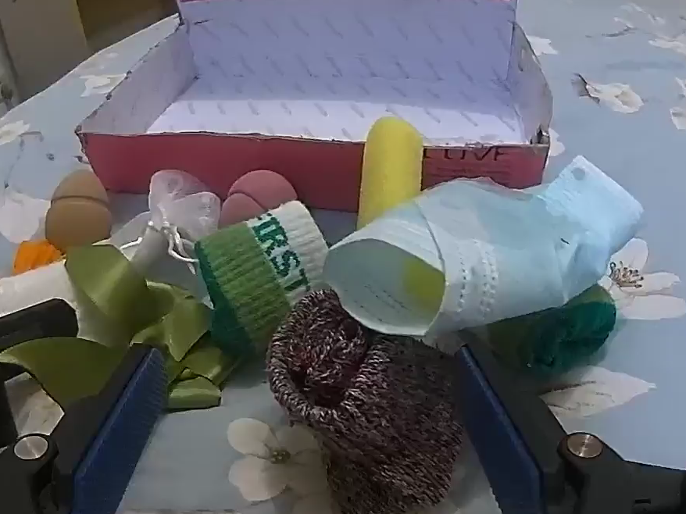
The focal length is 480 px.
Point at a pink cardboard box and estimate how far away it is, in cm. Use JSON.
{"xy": [277, 70], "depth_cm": 39.7}
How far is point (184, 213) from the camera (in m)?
0.233
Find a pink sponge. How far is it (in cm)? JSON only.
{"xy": [255, 194], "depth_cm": 22.9}
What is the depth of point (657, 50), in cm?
46.2
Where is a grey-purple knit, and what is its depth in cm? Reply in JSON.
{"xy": [377, 398], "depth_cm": 11.9}
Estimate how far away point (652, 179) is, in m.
0.246
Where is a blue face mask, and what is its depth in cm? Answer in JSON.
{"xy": [468, 253], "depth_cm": 12.1}
